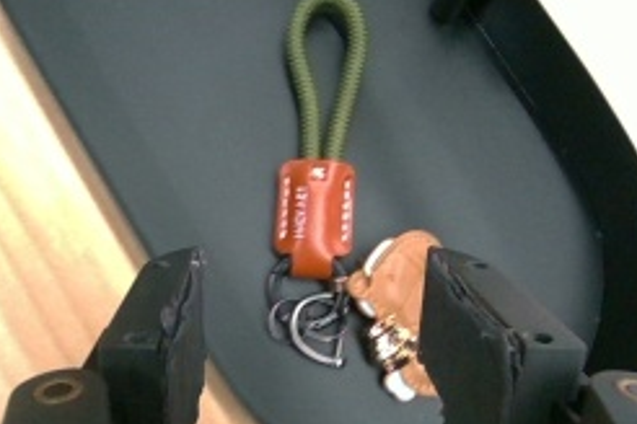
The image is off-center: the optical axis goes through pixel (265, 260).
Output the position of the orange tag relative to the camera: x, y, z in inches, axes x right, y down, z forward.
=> (0.6, -0.6, 7.4)
